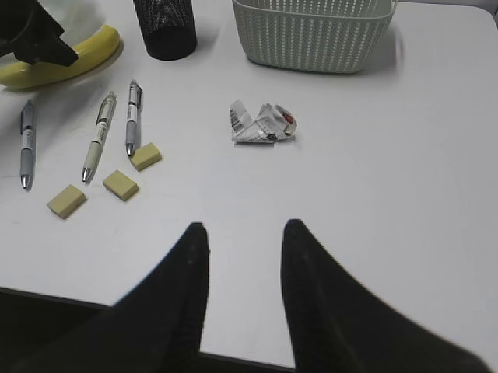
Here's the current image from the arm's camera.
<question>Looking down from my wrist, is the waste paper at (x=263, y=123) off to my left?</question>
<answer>no</answer>
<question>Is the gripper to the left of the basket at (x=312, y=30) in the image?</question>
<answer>yes</answer>
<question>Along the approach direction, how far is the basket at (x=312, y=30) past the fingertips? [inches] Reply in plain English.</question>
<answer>In the pointing direction, the distance still to close between the jaws and the basket at (x=312, y=30) is 15 in.</answer>
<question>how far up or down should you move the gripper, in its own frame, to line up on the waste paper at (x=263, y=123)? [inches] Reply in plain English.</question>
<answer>In the end effector's frame, the vertical correction needed to align with the waste paper at (x=263, y=123) is 2 in down.</answer>
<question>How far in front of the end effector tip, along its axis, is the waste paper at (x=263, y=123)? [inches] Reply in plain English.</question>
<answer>Along where the gripper points, the separation between its tips and the waste paper at (x=263, y=123) is 12 in.</answer>
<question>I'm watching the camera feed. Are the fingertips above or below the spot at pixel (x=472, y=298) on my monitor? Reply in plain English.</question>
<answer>The fingertips appear above the spot at pixel (x=472, y=298) in the photo.</answer>
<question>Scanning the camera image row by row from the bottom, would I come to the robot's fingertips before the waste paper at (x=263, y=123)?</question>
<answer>Yes.</answer>
